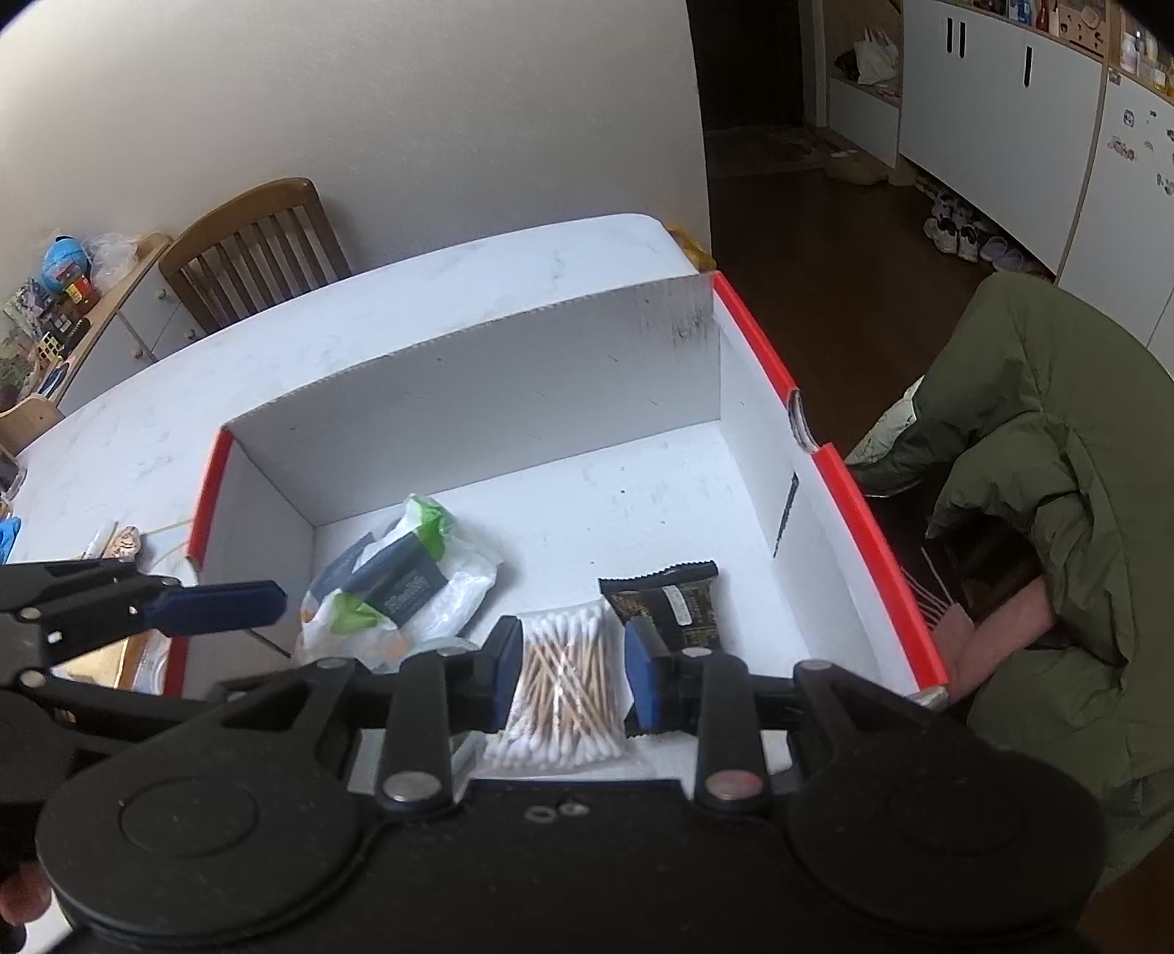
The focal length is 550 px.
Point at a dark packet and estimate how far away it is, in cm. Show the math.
Pixel: (674, 597)
Edge pixels: (614, 610), (711, 605)
Apparent size = √((711 - 614)² + (610 - 605)²) = 97 px
Physical size ≈ 4.4 cm
Distance = focal length · physical size / apparent size = 550 · 4.4 / 97 = 24.9 cm
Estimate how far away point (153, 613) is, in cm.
14.5
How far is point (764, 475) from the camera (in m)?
0.258
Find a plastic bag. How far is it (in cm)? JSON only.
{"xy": [405, 588], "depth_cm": 26.8}
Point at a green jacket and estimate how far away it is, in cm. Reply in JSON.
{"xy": [1025, 455], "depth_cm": 34.1}
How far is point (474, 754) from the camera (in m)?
0.229
